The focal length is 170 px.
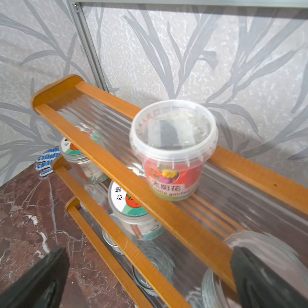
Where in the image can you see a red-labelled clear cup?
[172, 151]

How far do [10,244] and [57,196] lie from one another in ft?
0.52

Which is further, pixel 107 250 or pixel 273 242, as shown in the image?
pixel 107 250

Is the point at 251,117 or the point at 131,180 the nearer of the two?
the point at 131,180

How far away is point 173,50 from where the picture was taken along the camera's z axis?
457 mm

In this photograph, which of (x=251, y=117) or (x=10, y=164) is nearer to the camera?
(x=251, y=117)

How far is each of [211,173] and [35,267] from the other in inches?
6.32

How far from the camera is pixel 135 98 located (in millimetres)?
694

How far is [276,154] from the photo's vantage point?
0.43 meters

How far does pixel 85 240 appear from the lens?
444 millimetres

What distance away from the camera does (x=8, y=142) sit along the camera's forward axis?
0.61 m

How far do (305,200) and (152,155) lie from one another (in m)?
0.14

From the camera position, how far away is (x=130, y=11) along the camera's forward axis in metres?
0.47

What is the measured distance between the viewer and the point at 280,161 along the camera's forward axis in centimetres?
43.6

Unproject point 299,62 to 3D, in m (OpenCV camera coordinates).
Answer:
(0.251, -0.148, 0.308)

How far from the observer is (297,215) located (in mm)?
150

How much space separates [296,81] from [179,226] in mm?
349

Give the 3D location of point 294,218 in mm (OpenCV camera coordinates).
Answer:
(118, 50, 149)
